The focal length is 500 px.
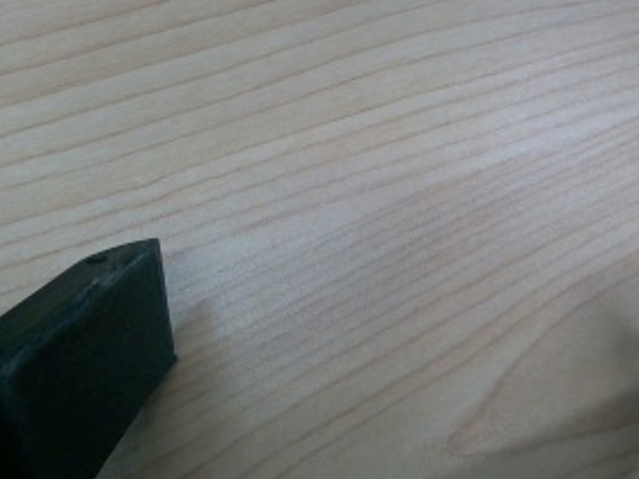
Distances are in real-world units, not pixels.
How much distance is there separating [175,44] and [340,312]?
0.272 ft

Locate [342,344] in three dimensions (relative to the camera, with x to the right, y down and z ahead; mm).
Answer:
(5, 20, 96)

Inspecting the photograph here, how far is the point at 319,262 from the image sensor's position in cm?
10.3

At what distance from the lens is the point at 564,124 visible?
113mm

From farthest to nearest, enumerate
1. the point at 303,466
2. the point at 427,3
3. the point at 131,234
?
the point at 427,3, the point at 131,234, the point at 303,466

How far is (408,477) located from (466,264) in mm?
42

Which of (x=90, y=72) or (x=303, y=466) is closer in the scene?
(x=303, y=466)

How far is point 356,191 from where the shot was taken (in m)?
0.110

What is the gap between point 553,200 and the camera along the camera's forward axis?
10.6cm

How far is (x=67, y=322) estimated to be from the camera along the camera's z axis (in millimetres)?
64

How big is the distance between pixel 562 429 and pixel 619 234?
0.144 ft

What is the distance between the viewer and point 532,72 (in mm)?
120

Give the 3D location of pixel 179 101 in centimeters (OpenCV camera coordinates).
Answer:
(-3.3, -3.3, 12.3)

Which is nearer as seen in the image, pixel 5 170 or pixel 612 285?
pixel 612 285

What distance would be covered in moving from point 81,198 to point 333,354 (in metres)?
0.065

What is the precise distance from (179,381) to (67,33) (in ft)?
0.321

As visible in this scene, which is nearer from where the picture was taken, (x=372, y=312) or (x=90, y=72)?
(x=372, y=312)

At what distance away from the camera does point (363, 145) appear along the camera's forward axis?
0.375 ft

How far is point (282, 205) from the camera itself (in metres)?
0.109

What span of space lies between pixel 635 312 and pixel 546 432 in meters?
0.031

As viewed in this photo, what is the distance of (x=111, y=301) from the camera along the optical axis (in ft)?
0.235

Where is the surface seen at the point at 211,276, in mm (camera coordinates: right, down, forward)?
(-22, 8, 104)

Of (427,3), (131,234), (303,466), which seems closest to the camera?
(303,466)
